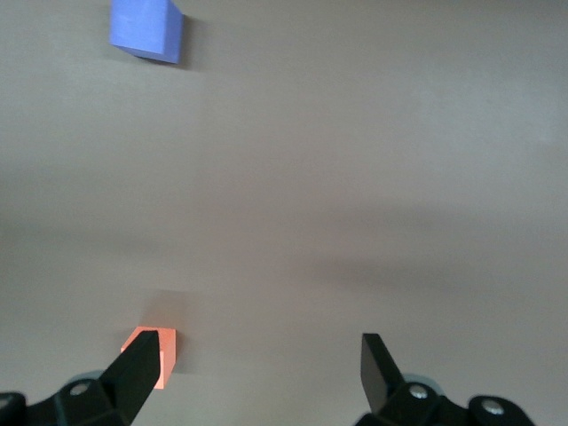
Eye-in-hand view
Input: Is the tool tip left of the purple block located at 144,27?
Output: no
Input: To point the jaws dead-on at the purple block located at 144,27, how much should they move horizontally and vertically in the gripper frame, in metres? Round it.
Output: 0.15 m to the left / 0.24 m up
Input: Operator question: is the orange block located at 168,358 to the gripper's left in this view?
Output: yes
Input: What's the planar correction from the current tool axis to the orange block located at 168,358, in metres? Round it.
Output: 0.16 m to the left / 0.19 m down
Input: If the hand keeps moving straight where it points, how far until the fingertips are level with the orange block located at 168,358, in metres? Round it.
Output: 0.33 m
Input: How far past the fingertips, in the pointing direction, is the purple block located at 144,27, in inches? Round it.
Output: 10 in
